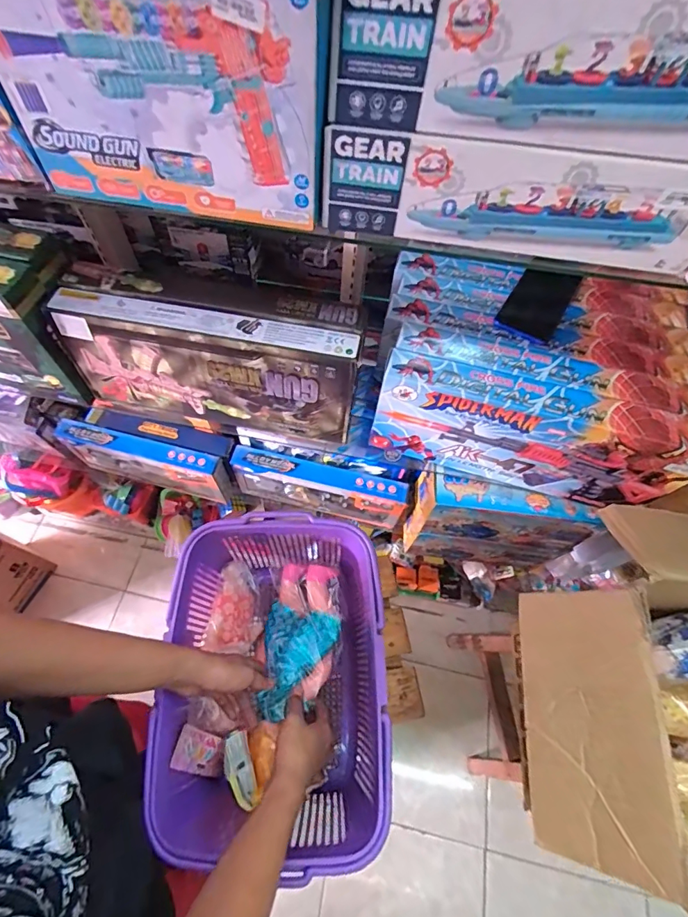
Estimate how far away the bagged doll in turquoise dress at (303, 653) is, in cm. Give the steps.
Opposite edges: (300, 565), (276, 723)
Real size ≈ 25.9 cm
Size in the image = sqrt((300 - 276)^2 + (723 - 565)^2) = 160 px
Focal length ≈ 440 px
Depth = focal length * real size / size in the image = 440 * 25.9 / 160 = 71.2 cm
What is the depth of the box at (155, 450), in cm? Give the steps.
Opposite edges: (54, 430), (232, 479)
Real size ≈ 41.7 cm
Size in the image = sqrt((232 - 54)^2 + (479 - 430)^2) = 185 px
Depth = focal length * real size / size in the image = 440 * 41.7 / 185 = 99.2 cm
